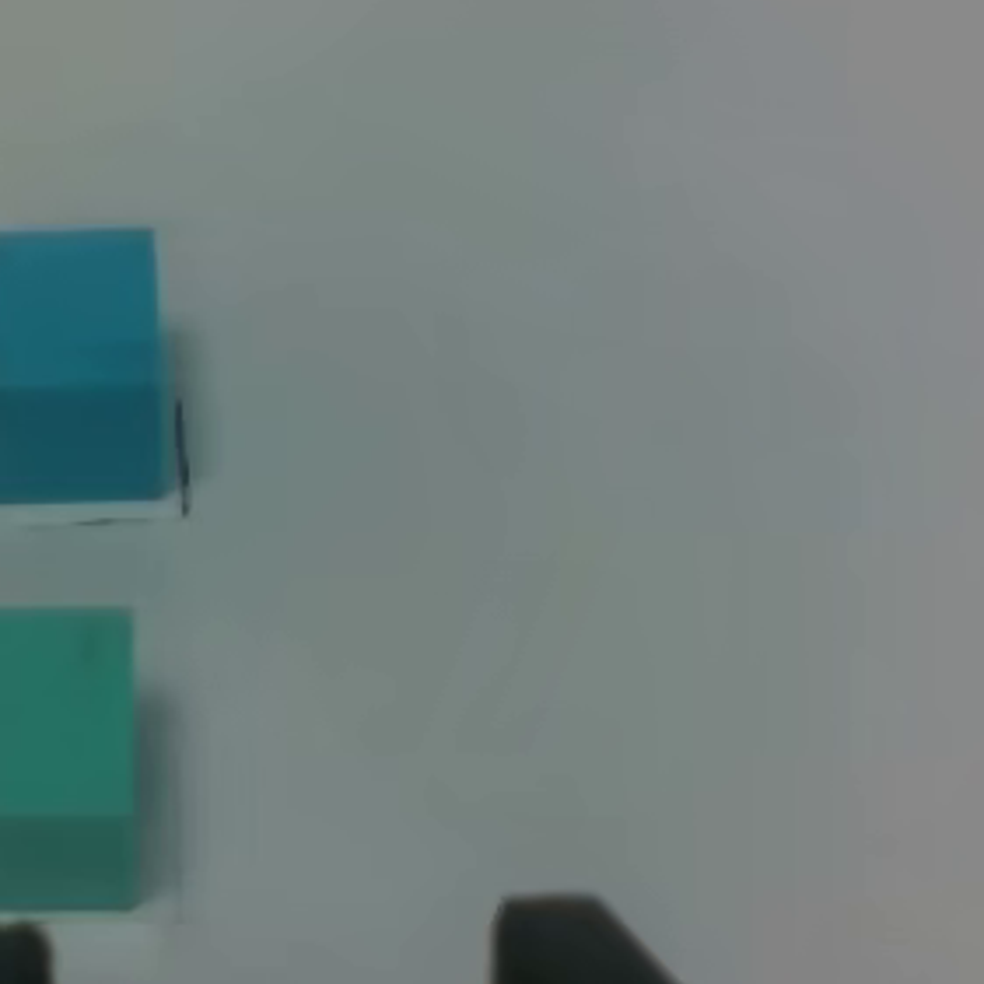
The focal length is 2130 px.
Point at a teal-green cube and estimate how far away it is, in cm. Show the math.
Position in the image: (19, 758)
Edge pixels: (17, 611), (17, 912)
Size in the image = 912 - 611 = 301 px
Physical size ≈ 5.4 cm
Distance = focal length × physical size / size in the image = 2130 × 5.4 / 301 = 38.2 cm
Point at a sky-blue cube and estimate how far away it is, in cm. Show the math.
Position in the image: (61, 362)
Edge pixels: (61, 233), (71, 506)
Size in the image = √((71 - 61)² + (506 - 233)²) = 273 px
Physical size ≈ 5.6 cm
Distance = focal length × physical size / size in the image = 2130 × 5.6 / 273 = 43.7 cm
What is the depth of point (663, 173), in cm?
50.5
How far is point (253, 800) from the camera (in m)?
0.400
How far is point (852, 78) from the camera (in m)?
0.528
